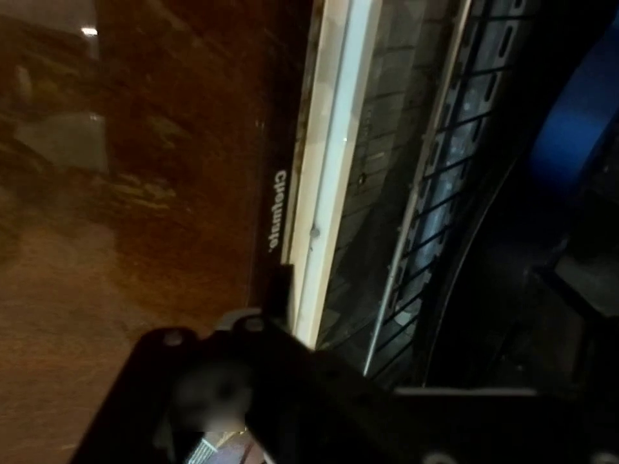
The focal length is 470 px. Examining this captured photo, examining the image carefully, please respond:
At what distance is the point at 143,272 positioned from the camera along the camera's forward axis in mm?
194

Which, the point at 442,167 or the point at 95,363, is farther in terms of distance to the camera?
the point at 442,167

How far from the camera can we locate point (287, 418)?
3.86 inches

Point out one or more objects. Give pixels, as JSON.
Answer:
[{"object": "dark wire rack", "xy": [417, 183]}]

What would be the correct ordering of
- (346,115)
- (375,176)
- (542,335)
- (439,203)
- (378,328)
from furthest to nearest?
(378,328), (439,203), (375,176), (346,115), (542,335)

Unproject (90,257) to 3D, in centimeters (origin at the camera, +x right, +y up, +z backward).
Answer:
(-7.9, -0.9, -17.2)

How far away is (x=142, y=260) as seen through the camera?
0.623 ft

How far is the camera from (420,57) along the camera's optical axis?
0.752 feet

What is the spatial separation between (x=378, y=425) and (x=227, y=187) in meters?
0.147

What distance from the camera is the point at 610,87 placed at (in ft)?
0.675

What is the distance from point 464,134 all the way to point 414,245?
7.8 cm

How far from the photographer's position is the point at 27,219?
0.149 m

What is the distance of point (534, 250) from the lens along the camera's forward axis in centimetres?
23.5

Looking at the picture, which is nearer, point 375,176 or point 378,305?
point 375,176

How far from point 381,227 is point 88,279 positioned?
0.166 metres

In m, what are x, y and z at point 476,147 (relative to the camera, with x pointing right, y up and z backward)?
(0.092, 0.046, -0.259)

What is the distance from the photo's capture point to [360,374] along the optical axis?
0.092 metres

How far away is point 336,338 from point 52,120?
0.711 feet
